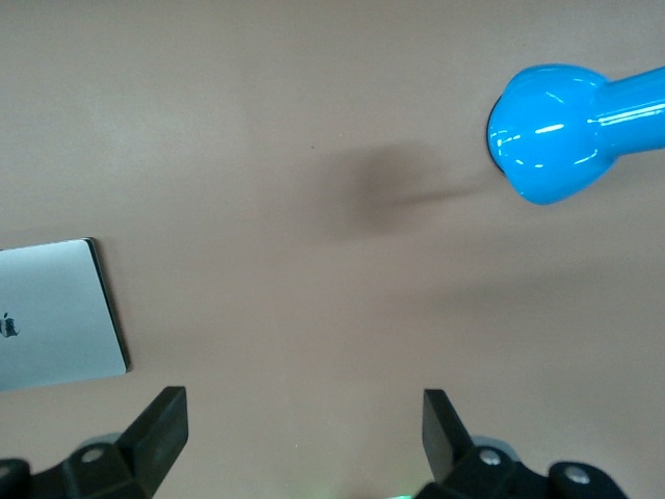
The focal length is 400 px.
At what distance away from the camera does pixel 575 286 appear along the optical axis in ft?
1.992

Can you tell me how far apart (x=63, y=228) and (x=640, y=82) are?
667mm

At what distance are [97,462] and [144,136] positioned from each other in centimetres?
52.9

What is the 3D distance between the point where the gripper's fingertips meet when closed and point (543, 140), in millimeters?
277

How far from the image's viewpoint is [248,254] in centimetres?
58.2

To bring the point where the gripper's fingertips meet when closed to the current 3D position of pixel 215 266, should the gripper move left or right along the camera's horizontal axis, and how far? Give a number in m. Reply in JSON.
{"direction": "left", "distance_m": 0.163}

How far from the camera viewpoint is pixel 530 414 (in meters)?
0.650

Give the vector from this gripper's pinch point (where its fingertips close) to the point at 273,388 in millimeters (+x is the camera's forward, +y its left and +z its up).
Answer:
(463, 85, -154)

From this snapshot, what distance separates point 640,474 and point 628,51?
67.6 cm

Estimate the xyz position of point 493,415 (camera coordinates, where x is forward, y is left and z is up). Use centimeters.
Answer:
(64.8, -25.6, -26.7)

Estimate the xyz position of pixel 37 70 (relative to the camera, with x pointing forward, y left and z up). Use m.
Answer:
(0.527, 0.393, 0.239)

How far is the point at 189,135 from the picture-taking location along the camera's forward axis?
21.55 inches

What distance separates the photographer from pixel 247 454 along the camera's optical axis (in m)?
0.650

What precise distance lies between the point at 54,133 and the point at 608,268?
2.689ft

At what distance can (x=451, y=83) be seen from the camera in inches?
21.43

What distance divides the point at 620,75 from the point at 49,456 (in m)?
1.034

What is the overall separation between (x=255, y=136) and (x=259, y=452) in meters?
0.495

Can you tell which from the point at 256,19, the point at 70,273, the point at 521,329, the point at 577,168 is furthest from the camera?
the point at 521,329

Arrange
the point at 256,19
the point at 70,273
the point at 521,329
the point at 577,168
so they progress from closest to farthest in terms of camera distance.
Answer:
1. the point at 577,168
2. the point at 256,19
3. the point at 70,273
4. the point at 521,329

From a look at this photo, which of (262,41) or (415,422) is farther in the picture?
(415,422)

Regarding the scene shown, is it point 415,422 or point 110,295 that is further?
point 415,422

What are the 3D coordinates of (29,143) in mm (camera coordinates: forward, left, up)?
(544, 418, 147)

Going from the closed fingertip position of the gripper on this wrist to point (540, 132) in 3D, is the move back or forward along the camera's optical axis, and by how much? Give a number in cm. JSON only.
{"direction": "forward", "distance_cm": 15.4}

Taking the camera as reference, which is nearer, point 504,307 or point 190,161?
point 190,161

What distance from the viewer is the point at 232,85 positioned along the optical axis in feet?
1.761

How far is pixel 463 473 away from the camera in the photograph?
3.90 inches

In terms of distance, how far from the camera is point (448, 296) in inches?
23.81
